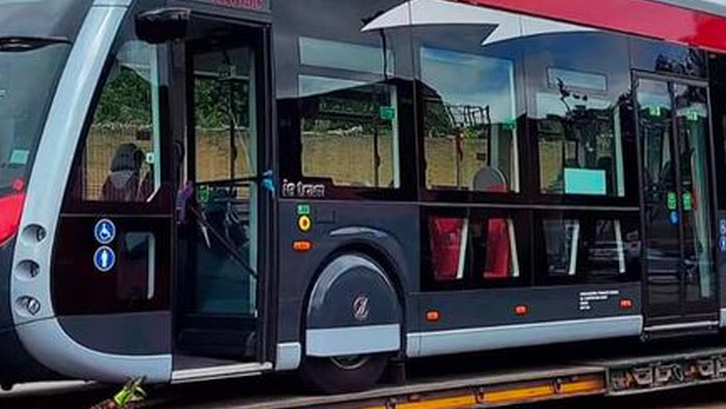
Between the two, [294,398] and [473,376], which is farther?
[473,376]

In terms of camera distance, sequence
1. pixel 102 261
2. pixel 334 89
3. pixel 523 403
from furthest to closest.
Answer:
pixel 523 403, pixel 334 89, pixel 102 261

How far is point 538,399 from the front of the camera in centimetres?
1075

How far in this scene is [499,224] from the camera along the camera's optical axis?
407 inches

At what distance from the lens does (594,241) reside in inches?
440

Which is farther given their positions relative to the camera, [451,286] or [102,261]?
[451,286]

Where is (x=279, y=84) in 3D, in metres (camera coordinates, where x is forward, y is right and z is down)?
(8.77, -0.55, -0.79)

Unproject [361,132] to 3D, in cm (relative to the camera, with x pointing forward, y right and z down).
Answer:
(933, -1, -50)

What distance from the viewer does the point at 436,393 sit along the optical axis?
9602mm

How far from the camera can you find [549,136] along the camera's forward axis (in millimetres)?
10868

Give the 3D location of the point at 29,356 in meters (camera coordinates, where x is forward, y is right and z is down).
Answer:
(7.33, -1.84, 0.84)

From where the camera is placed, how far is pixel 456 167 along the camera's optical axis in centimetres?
1002

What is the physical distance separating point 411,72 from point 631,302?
3.22 meters

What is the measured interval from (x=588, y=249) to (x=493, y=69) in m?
1.78

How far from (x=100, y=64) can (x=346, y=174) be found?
215 centimetres

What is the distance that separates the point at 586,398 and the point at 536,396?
188cm

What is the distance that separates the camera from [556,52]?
11.1m

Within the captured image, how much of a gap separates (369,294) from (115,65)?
8.19 feet

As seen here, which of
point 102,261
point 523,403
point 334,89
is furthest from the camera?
point 523,403

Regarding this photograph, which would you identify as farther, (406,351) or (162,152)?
(406,351)

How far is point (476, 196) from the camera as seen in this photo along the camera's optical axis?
10.2m

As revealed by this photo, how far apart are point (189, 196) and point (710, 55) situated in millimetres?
6285

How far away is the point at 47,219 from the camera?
7.31 metres
